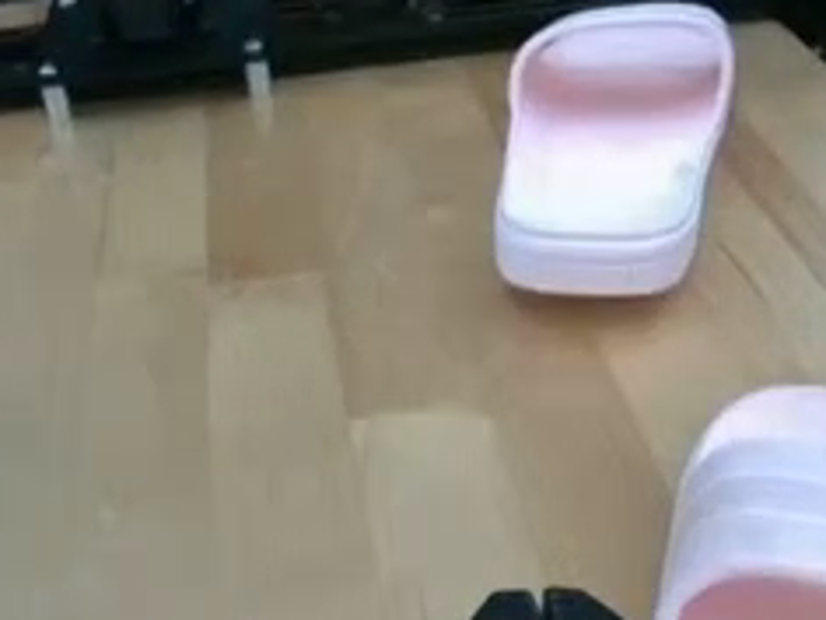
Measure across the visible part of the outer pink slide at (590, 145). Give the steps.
Actual span ≈ 8.5 cm
Endpoints: (508, 137), (710, 158)
Apparent span = sqrt((710 - 508)^2 + (158 - 137)^2) = 203 px
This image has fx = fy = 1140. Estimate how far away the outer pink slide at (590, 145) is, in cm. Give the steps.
Distance from the camera = focal length * actual span / apparent span = 1140 * 8.5 / 203 = 47.7 cm
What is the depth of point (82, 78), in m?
0.59
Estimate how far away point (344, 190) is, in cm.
52.1
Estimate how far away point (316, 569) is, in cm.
33.9
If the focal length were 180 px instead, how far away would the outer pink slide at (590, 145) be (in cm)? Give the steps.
Distance from the camera = focal length * actual span / apparent span = 180 * 8.5 / 203 = 7.5 cm
